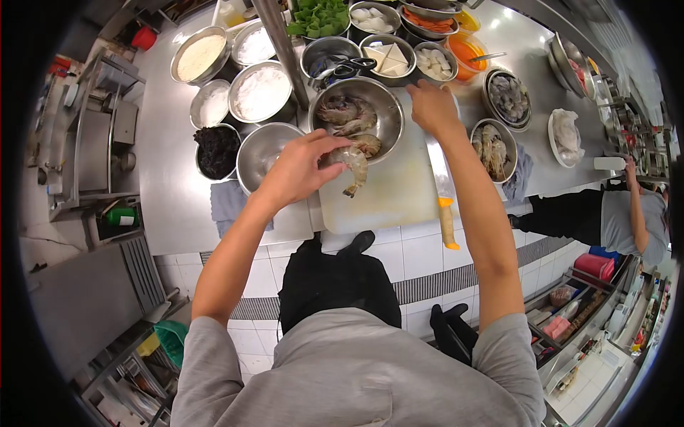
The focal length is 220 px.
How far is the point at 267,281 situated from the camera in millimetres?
1360

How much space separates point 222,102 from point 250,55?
141 millimetres

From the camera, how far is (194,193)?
0.500 meters

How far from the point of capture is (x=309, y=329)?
371mm

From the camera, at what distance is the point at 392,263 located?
1417 mm

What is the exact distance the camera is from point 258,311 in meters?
1.337

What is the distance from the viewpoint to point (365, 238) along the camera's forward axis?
1.336 metres

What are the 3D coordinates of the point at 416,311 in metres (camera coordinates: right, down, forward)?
(0.481, 0.770, 1.467)

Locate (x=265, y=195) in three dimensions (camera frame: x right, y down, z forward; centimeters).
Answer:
(-11.7, -1.9, 28.0)

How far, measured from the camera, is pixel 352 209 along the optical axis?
514 mm

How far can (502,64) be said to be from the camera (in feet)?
1.641

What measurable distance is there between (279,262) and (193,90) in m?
1.153

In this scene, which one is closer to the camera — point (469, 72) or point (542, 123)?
point (469, 72)

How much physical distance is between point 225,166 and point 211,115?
0.173m

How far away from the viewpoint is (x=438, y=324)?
131.4 centimetres

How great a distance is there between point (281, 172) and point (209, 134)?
29.2 centimetres

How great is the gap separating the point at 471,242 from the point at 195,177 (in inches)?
26.37

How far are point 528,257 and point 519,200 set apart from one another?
160.2cm

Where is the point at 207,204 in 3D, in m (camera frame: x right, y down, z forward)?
(-0.395, -0.013, 0.504)
